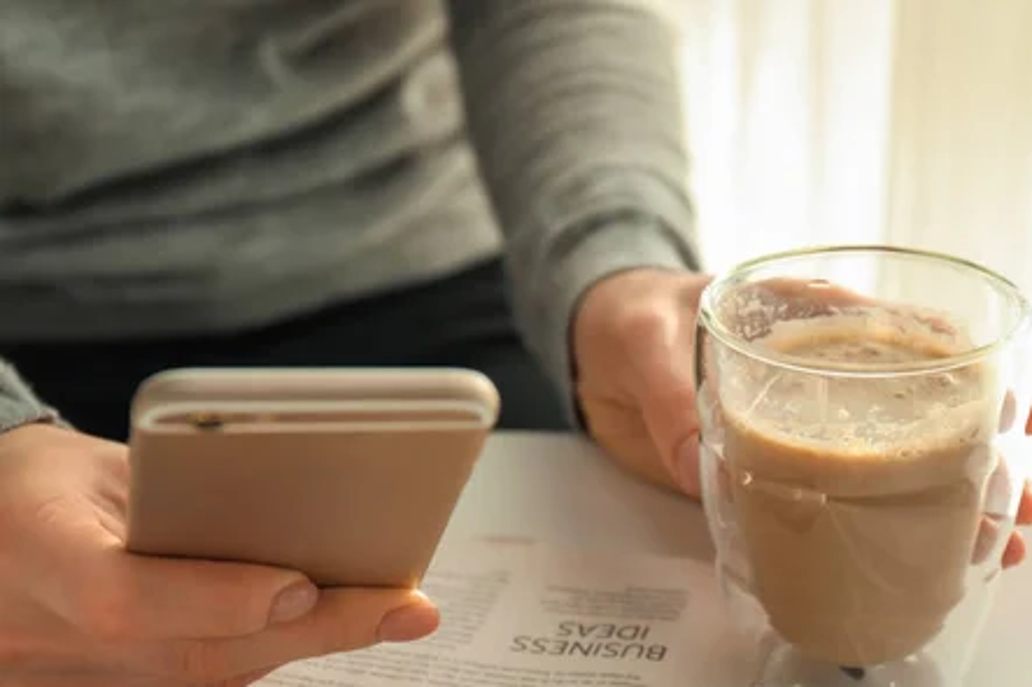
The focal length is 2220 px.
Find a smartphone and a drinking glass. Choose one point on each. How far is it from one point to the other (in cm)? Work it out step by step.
Smartphone: at (304, 466), depth ≈ 46.6 cm
Drinking glass: at (860, 464), depth ≈ 52.0 cm
Gap across the image ≈ 12.1 cm
Depth gap = 52.0 - 46.6 = 5.4 cm
Straight-line distance = √(gap across the image² + depth gap²) = √(12.1² + 5.4²) = 13.3 cm
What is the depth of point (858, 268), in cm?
59.2
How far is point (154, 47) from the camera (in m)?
0.77
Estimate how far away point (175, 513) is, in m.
0.48
